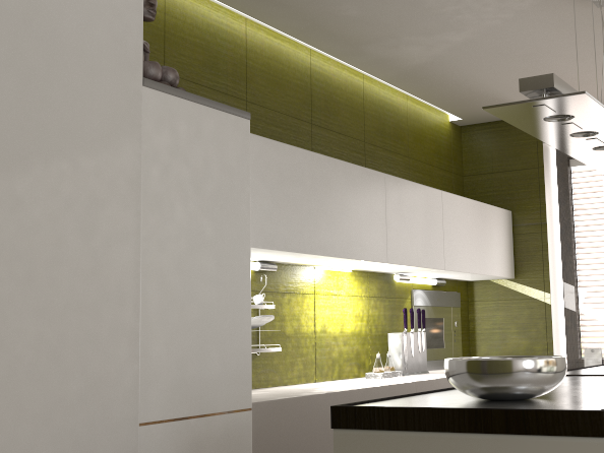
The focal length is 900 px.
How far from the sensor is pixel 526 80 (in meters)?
2.73

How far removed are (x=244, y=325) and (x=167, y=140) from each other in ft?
2.25

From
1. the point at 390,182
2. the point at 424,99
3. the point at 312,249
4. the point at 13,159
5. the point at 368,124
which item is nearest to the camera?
the point at 13,159

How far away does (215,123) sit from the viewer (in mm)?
3014

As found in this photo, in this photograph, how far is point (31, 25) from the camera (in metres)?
2.40

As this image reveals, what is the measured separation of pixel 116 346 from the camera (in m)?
2.57

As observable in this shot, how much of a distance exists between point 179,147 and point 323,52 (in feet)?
5.56

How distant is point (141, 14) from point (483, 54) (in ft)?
7.07

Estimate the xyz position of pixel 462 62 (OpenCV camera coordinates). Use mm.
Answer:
(816, -838, 4536)

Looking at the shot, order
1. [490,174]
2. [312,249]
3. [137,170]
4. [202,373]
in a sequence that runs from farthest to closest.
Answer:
[490,174], [312,249], [202,373], [137,170]

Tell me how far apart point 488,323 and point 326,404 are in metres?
2.52

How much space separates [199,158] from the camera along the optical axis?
2.93 meters

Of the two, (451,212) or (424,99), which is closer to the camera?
(451,212)

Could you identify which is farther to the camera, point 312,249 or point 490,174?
point 490,174

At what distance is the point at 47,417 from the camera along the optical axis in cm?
235

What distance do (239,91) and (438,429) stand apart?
2.25m

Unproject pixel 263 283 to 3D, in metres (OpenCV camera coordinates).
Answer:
(-0.16, 0.25, 3.96)

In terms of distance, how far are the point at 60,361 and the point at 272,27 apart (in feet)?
7.24

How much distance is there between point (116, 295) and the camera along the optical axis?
258 cm

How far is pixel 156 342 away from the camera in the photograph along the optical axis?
2.70 meters

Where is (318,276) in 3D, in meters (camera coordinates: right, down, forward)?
(0.08, 0.24, 4.34)

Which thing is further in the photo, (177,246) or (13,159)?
(177,246)

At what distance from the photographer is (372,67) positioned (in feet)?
15.1
